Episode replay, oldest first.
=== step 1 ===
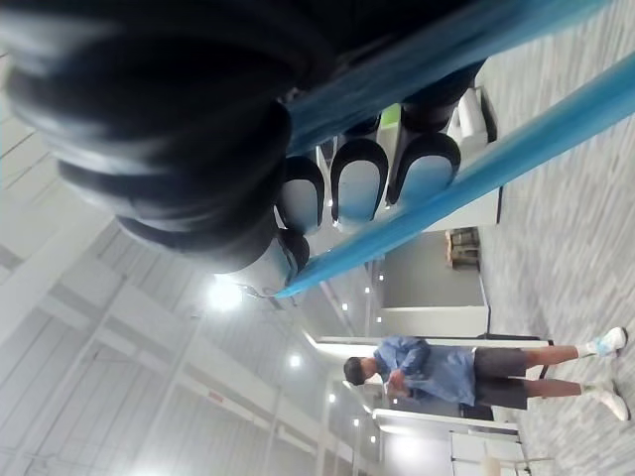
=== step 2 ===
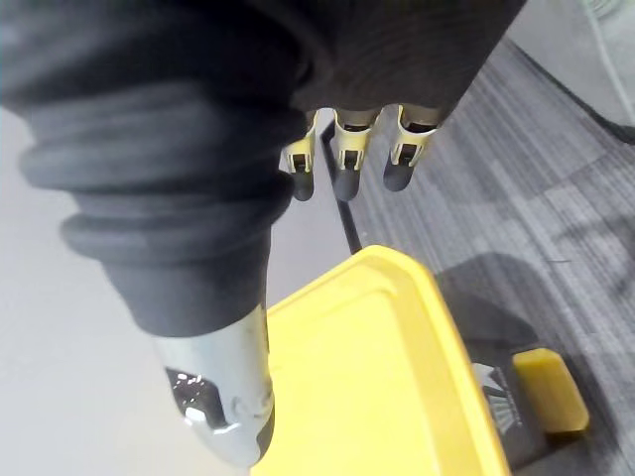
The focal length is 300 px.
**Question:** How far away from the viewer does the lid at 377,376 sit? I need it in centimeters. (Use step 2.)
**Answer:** The depth is 28.5 cm.

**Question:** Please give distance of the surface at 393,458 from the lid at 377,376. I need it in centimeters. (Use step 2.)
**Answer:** Roughly 6.5 cm.

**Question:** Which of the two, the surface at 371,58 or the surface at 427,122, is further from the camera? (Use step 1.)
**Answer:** The more distant is the surface at 427,122.

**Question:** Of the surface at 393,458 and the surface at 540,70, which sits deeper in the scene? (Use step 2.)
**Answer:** That's the surface at 540,70.

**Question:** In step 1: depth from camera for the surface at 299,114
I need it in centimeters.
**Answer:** 8.2 cm, roughly.

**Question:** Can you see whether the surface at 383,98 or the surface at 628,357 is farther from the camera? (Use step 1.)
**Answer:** The surface at 628,357 is the farther one.

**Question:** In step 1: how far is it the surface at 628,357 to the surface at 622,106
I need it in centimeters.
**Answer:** Close to 225.2 cm.

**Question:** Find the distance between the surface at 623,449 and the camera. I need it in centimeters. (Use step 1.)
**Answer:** Estimated at 159.8 cm.

